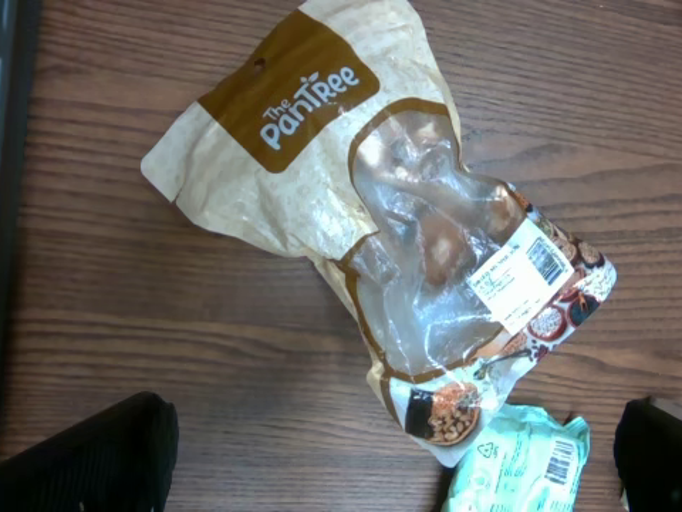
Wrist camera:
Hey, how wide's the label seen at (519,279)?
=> 4.7 cm, roughly.
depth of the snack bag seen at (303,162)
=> I'd estimate 19.9 cm.
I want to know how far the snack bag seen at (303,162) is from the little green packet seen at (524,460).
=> They're about 20.0 cm apart.
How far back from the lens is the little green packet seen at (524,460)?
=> That's 25.8 cm.
